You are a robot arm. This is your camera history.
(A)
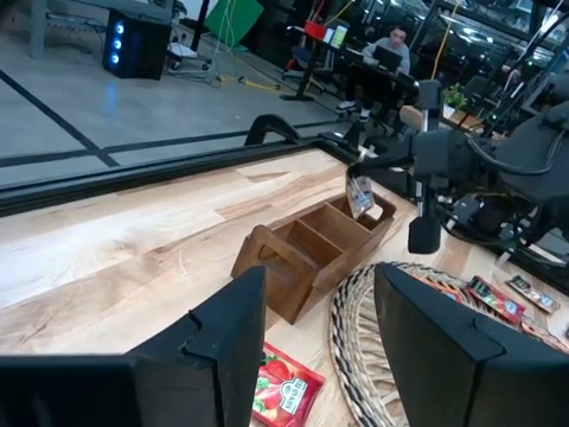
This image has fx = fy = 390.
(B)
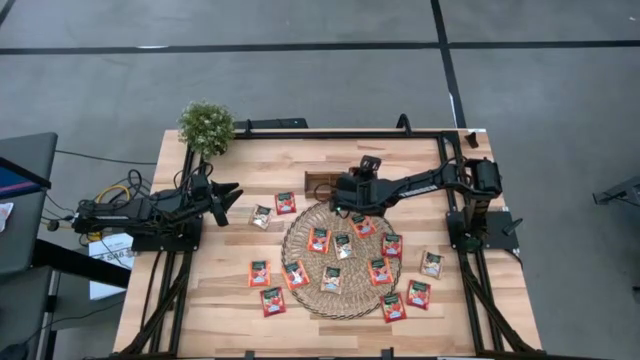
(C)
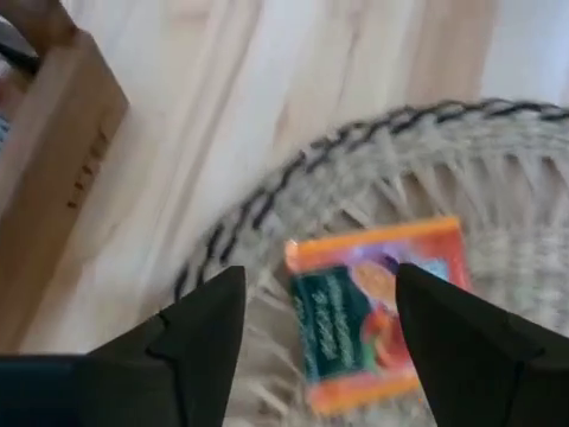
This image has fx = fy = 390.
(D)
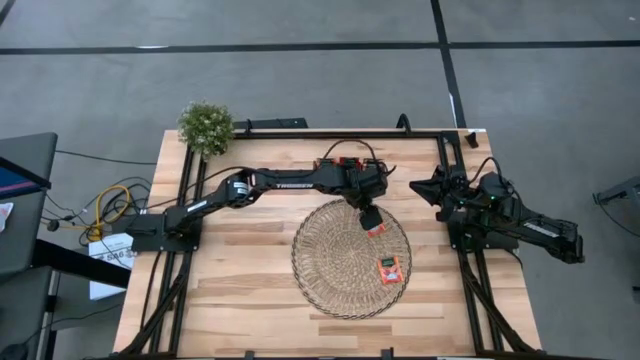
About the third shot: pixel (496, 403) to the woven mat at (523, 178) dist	14.2 centimetres
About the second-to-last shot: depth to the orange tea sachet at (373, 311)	15.2 centimetres
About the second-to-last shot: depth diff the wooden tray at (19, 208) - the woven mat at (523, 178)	-5.7 centimetres
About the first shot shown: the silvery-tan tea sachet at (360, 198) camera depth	46.3 centimetres
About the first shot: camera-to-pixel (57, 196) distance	36.6 centimetres
